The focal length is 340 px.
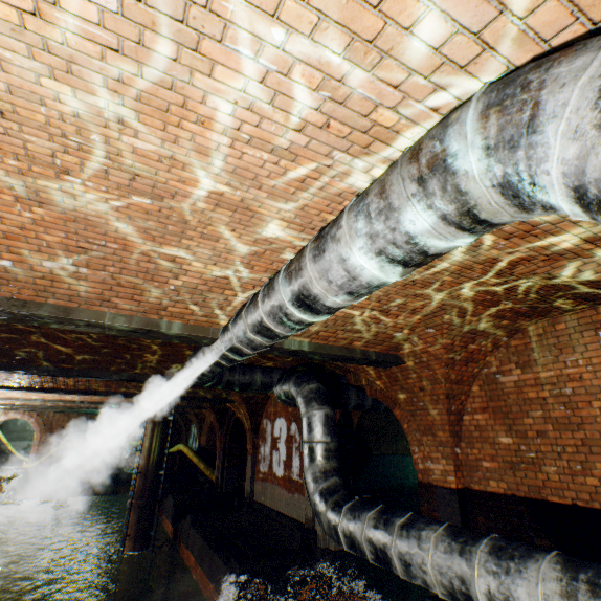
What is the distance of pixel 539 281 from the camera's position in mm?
3829

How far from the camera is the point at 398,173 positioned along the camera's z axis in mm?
1713

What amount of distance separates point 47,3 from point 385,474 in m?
18.9

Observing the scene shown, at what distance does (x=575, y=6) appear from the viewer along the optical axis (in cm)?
112

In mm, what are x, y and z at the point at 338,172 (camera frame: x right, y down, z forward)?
(258, -872, 2242)

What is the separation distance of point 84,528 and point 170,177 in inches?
1226

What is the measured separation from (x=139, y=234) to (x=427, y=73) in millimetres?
2599

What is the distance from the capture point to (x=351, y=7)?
1210mm

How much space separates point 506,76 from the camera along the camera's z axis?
133 centimetres

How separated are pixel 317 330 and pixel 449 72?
3879 millimetres

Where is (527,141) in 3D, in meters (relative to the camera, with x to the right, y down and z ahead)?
(0.81, -0.57, 1.17)

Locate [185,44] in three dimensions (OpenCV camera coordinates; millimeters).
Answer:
(-504, -1126, 1435)

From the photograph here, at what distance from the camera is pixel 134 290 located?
12.5 ft

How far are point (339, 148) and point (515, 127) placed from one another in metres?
1.02

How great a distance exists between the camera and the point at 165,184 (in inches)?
96.5

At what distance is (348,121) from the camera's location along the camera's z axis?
1.79 metres

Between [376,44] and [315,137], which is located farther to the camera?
[315,137]

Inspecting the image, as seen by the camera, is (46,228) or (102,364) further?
(102,364)

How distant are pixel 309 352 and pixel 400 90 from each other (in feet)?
13.9

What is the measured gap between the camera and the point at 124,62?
156 centimetres

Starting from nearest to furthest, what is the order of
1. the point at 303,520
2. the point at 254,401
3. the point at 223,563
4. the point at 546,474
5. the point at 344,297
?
1. the point at 344,297
2. the point at 546,474
3. the point at 223,563
4. the point at 303,520
5. the point at 254,401

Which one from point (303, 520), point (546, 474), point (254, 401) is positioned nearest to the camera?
point (546, 474)

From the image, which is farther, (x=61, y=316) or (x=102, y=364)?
(x=102, y=364)
